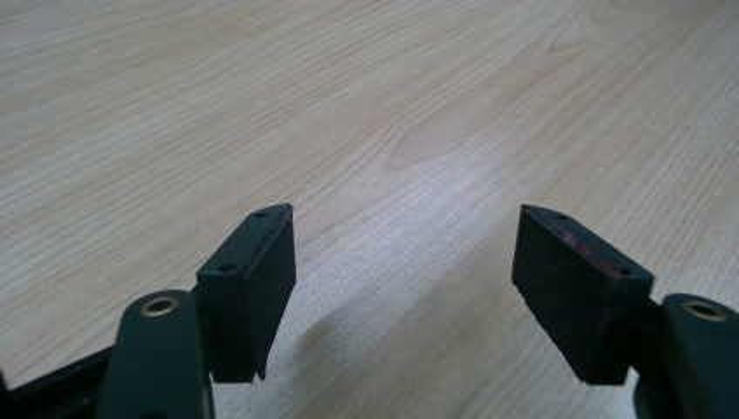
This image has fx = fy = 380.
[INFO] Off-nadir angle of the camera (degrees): 37
